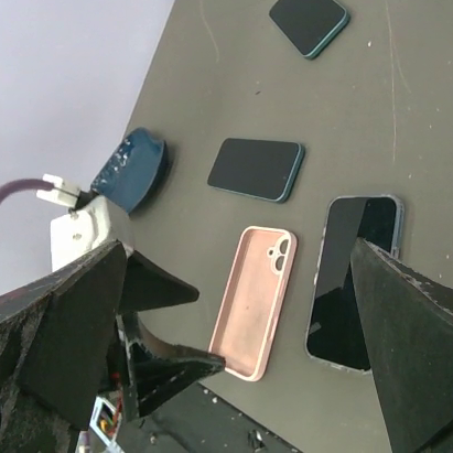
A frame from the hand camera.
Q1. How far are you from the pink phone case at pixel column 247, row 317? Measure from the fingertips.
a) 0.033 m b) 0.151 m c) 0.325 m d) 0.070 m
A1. c

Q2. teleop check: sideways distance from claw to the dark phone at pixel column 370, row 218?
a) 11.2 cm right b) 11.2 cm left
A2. a

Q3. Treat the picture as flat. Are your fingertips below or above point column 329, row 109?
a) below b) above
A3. a

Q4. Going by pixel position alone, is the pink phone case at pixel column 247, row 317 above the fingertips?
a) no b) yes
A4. a

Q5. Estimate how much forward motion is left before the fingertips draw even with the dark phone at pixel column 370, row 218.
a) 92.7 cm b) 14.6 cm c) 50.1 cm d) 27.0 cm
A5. b

